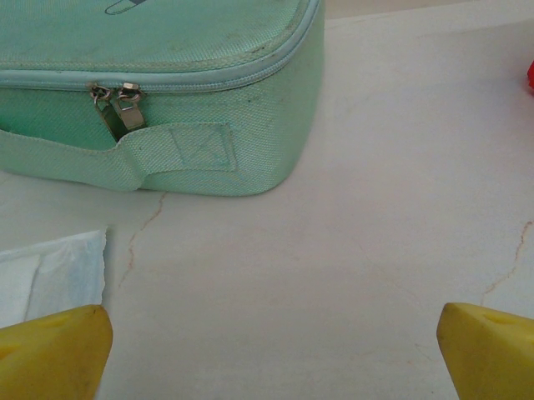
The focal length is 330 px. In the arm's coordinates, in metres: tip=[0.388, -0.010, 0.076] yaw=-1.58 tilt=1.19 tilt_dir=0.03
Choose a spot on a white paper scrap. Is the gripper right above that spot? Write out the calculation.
White paper scrap: pixel (50, 271)
Going straight down, the gripper lands at: (286, 379)
Error right in the image: about -0.132 m
Error up in the image: about 0.057 m
Image right, in the arm's axes = (cos(yaw), sin(yaw)) = (cos(-1.58), sin(-1.58)) = (-0.009, -1.000)
Image up, in the arm's axes = (-sin(yaw), cos(yaw)) = (1.000, -0.009)
Move = error right * image right + error up * image up = -0.132 * (-0.009, -1.000) + 0.057 * (1.000, -0.009) = (0.058, 0.131) m
New position = tip + move = (0.388, -0.010) + (0.058, 0.131) = (0.446, 0.121) m
Distance to move = sqrt(0.058^2 + 0.131^2) = 0.143 m
Lined up (within 0.02 m)? 0.143 >= 0.02, so no
